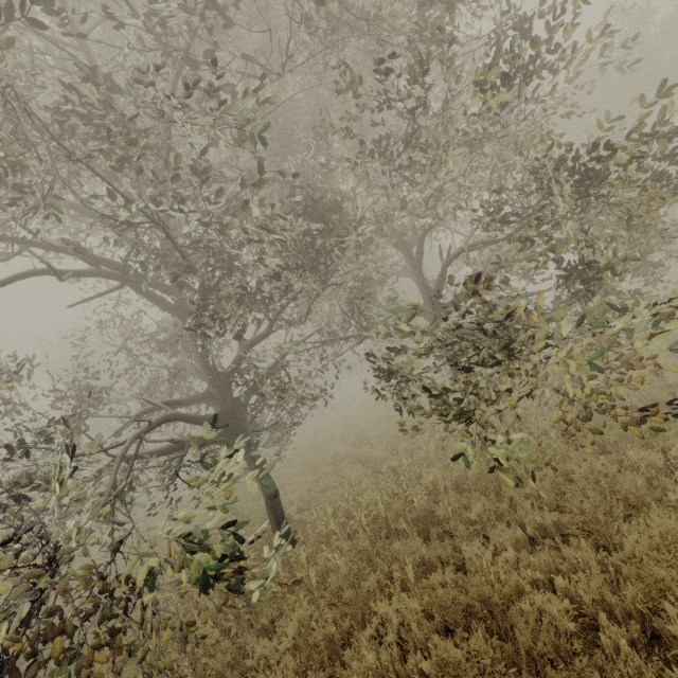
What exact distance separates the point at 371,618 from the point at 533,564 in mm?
2200

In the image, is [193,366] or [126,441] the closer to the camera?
[126,441]

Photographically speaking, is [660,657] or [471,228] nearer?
[660,657]

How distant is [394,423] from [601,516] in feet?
36.1

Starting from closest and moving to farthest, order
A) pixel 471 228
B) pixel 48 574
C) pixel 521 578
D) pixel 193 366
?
pixel 48 574
pixel 521 578
pixel 193 366
pixel 471 228

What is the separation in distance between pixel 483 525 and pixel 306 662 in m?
3.30

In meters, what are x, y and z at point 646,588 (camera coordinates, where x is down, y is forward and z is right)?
(2.25, 3.05, 2.77)

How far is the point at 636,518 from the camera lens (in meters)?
4.28

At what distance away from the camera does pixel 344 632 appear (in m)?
4.28

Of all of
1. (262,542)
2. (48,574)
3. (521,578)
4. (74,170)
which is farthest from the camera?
(262,542)

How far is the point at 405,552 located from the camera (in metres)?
5.23

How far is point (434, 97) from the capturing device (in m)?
10.3

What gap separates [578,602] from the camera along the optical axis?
3.65 meters

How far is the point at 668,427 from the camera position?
6.21 m

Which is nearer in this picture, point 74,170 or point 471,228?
point 74,170

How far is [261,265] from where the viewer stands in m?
5.80

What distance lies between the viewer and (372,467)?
37.3 feet

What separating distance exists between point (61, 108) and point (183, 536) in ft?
23.5

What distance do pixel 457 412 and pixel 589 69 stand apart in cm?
1840

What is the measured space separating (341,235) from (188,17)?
3.80 meters

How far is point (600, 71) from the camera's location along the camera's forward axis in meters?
3.94

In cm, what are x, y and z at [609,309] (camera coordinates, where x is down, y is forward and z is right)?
(-63, 737, 589)

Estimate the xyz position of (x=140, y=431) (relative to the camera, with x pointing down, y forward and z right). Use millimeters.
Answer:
(1595, 5832, -3417)
